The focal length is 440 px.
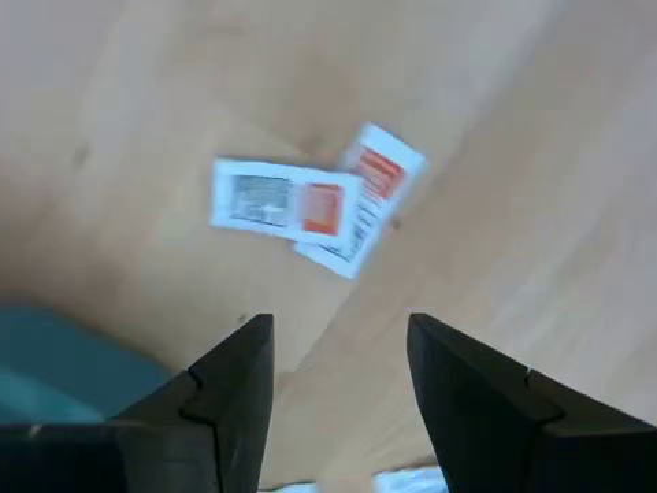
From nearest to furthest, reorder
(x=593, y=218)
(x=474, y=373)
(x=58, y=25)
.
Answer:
(x=474, y=373), (x=58, y=25), (x=593, y=218)

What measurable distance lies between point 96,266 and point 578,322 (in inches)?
9.07

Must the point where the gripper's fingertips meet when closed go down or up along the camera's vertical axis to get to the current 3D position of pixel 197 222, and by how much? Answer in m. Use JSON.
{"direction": "up", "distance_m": 0.031}

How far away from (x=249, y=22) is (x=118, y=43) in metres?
0.05

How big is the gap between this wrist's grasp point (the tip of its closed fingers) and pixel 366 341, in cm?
11.3

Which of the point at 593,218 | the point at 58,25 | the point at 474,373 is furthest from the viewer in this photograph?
the point at 593,218

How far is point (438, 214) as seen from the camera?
19.7 centimetres

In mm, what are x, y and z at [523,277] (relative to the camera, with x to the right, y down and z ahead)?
(90, 14, 211)

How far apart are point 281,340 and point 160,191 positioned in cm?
9.0

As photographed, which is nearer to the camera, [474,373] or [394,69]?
[474,373]

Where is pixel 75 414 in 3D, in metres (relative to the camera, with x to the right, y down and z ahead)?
(-0.097, 0.064, 0.161)

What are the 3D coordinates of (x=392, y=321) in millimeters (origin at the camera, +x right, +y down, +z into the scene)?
(30, 36, 215)

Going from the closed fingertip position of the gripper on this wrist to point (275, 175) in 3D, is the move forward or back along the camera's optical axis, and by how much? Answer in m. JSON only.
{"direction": "forward", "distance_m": 0.077}

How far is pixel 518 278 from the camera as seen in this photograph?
0.692 ft

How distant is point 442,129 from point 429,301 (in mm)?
79

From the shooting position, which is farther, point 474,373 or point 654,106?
point 654,106

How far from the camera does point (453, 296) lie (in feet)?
0.70

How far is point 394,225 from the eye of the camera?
0.649 ft

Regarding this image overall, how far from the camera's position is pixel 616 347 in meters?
0.23

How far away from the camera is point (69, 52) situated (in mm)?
165

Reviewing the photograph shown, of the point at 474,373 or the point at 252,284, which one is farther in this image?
the point at 252,284

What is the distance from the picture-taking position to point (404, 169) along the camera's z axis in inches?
7.45

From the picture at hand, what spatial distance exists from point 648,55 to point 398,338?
0.15 m

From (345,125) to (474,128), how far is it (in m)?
0.05

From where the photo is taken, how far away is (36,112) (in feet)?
0.56

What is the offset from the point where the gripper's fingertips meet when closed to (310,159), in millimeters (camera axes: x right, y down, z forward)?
(-10, -56, 75)

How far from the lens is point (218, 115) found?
0.18 meters
